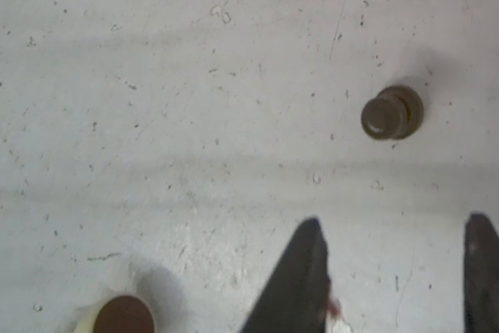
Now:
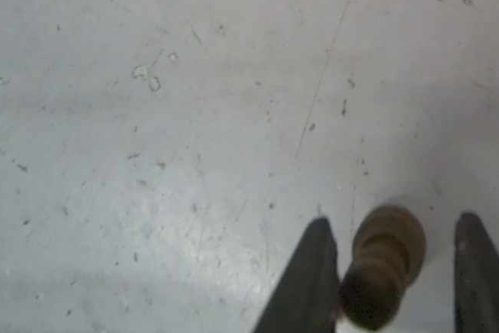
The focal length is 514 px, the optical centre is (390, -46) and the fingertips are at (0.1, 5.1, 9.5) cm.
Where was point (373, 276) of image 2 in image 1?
[386, 106]
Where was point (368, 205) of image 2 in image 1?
[381, 86]
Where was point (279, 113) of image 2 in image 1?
[316, 29]
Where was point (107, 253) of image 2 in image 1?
[196, 141]
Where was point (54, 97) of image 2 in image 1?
[154, 35]
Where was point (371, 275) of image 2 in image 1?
[385, 105]
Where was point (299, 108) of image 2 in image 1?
[330, 24]
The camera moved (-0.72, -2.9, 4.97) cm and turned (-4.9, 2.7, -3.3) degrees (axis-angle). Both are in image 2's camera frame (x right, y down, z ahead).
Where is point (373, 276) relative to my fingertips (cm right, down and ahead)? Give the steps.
In image 1: (386, 106)
Lens distortion: small
Corrected for the turn = (386, 106) rotated by (4.9, -2.7, 3.3) degrees = (355, 58)
Parallax in y = 58 - 276 = -218 px
Pixels from centre = 58 - (-46) = 104 px
Depth = (focal length × move down - pixels from centre × move ahead) / parallax = (514 × (-2.9) - 104 × 4.97) / (-218) = (-1490.6 - 516.88) / (-218) = -2007.48 / (-218) = 9.2 cm
Right of the camera ≈ -0.3 cm
Down from the camera ≈ 5.4 cm
Offset = (right, down, depth) - fingertips = (-0.3, 5.4, 9.2) - (0.1, 5.1, 9.5) = (-0.4, 0.3, -0.3) cm
Would closing now pinch that exact spot? yes
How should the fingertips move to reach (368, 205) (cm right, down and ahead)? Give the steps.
In image 1: (381, 86)
Lens distortion: small
Corrected for the turn = (381, 86) rotated by (4.9, -2.7, 3.3) degrees = (351, 39)
Parallax in y = 39 - 205 = -166 px
Pixels from centre = 39 - (-46) = 85 px
Depth = (focal length × move down - pixels from centre × move ahead) / parallax = (514 × (-2.9) - 85 × 4.97) / (-166) = (-1490.6 - 422.45) / (-166) = -1913.05 / (-166) = 11.5 cm
Right of the camera ≈ -0.5 cm
Down from the camera ≈ 5.2 cm
Offset = (right, down, depth) - fingertips = (-0.5, 5.2, 11.5) - (0.1, 5.1, 9.5) = (-0.6, 0.1, 2.0) cm
Would closing now pinch that exact spot? no
